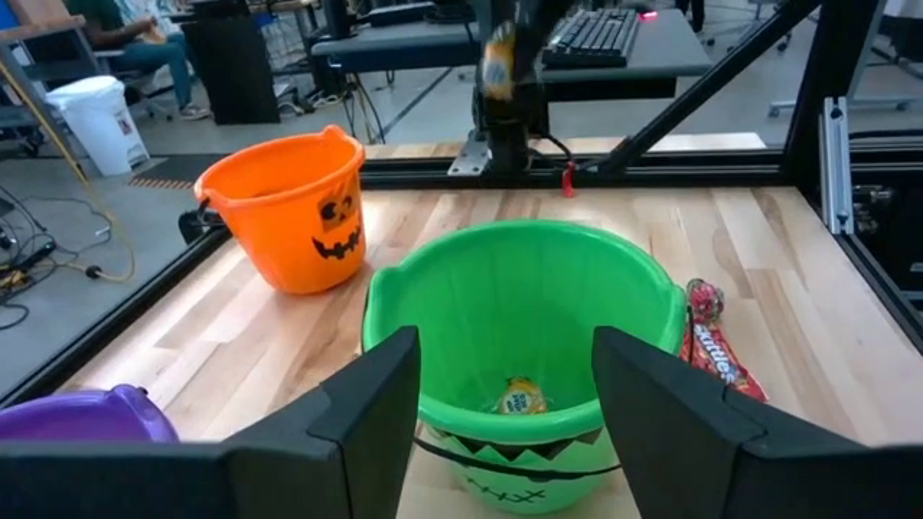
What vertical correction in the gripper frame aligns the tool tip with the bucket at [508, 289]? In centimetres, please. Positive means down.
7.7
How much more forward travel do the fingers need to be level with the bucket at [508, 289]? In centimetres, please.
21.4
